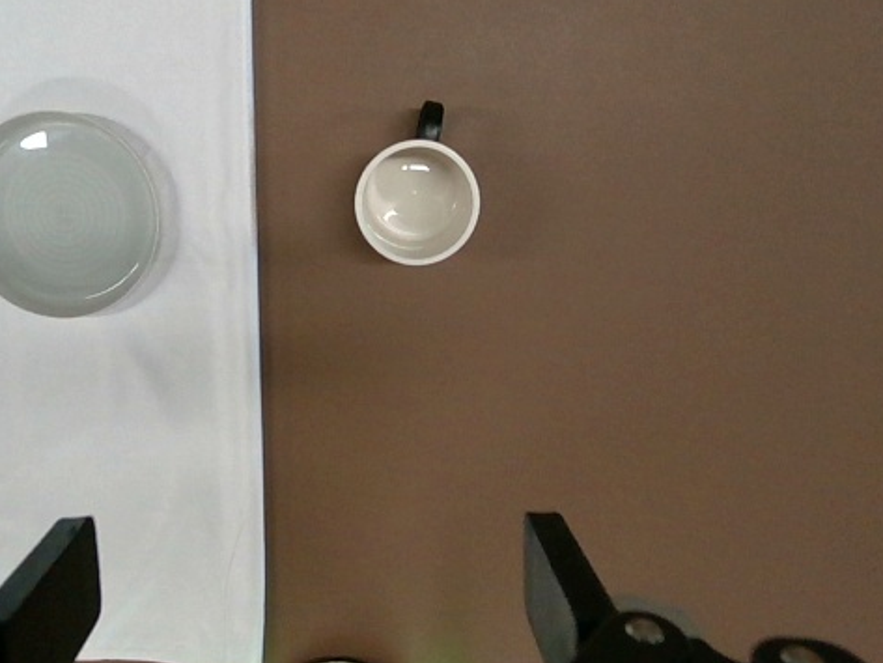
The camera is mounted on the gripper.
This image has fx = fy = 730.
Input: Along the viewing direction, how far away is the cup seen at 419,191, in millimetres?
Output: 627mm
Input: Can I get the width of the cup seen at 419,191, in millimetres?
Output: 104mm
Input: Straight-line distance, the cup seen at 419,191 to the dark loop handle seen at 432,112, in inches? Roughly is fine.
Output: 3in
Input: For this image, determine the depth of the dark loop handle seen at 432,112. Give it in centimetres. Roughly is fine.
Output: 60cm
